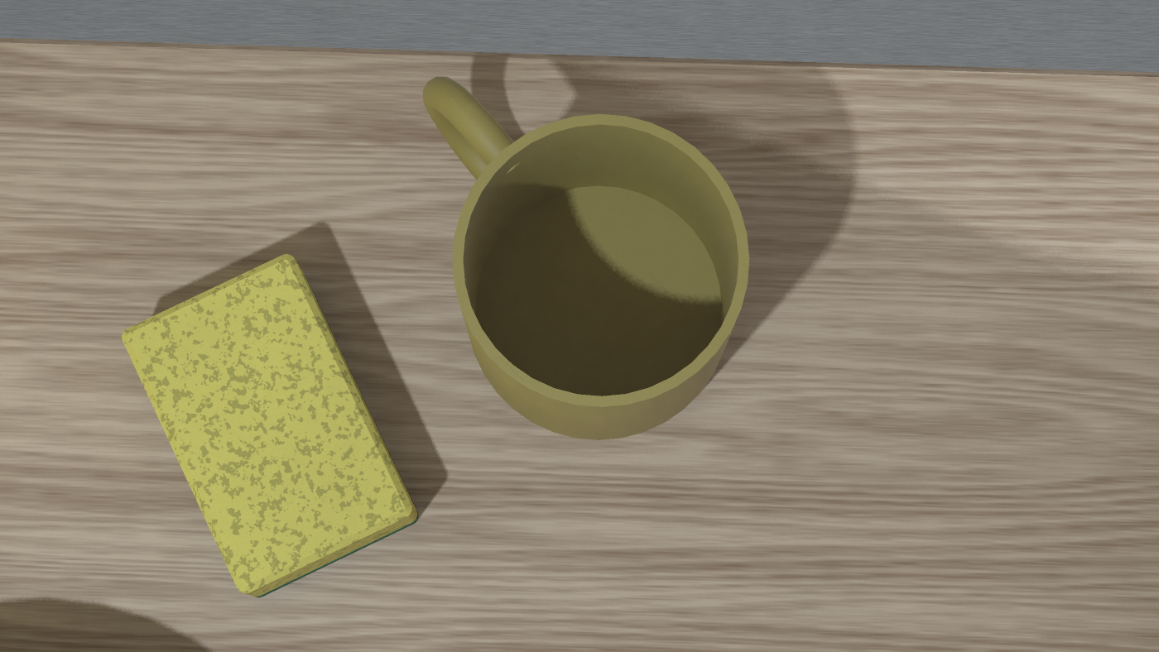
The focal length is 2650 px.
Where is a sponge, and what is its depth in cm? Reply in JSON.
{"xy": [269, 427], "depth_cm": 78.4}
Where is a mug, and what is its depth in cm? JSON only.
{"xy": [592, 266], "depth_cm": 82.2}
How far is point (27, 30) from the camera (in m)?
1.469
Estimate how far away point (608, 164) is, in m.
0.791
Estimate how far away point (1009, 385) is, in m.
0.820
